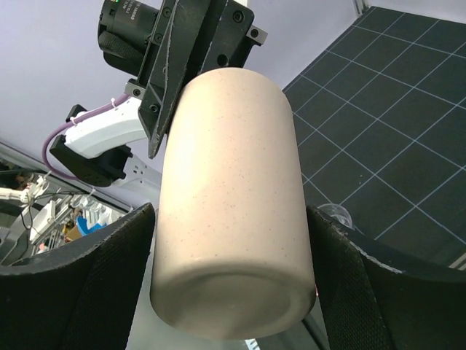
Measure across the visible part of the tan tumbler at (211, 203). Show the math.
Physical size ≈ 6.1 cm
Edges: (159, 203), (303, 203)
Apparent size = 303 - 159 = 144 px
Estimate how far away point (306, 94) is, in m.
0.843
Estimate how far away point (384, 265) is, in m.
0.075
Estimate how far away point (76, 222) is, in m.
1.096
